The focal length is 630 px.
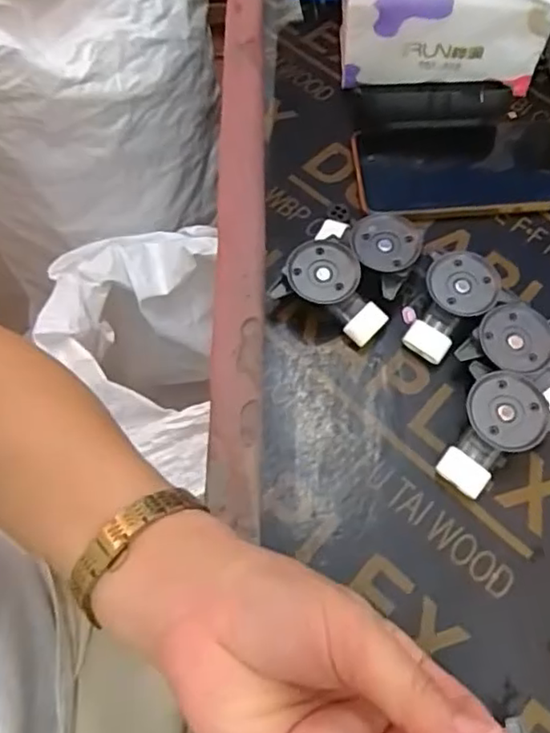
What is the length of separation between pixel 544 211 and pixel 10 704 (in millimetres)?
454

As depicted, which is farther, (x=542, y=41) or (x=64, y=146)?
(x=64, y=146)

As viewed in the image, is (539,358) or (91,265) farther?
(91,265)

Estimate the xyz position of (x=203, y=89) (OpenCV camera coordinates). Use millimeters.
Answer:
(-78, -309, 678)

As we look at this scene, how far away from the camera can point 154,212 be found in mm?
700

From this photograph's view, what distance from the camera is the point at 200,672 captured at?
23.7 centimetres

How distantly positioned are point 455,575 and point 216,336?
183 millimetres

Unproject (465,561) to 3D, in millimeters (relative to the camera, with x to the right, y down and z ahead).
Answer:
(99, 98, 333)

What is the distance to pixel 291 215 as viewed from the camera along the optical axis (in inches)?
16.58

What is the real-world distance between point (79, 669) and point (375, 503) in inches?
10.45

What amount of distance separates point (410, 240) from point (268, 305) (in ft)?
0.315

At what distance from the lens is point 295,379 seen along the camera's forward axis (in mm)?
375

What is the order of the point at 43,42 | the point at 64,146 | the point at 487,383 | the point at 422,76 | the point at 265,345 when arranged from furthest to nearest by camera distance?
the point at 64,146 → the point at 43,42 → the point at 422,76 → the point at 265,345 → the point at 487,383

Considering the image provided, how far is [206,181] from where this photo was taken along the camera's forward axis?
77.3 centimetres

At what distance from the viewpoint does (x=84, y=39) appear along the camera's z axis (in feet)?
1.809

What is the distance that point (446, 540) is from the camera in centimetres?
33.7

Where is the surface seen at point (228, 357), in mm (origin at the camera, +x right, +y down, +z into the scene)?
(-25, -8, 372)

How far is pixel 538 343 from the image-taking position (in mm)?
350

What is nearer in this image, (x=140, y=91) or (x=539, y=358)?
(x=539, y=358)

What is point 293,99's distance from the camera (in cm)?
46.4

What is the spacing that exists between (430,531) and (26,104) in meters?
0.479

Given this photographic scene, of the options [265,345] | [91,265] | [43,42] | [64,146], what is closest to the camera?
[265,345]

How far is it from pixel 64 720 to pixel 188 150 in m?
0.529
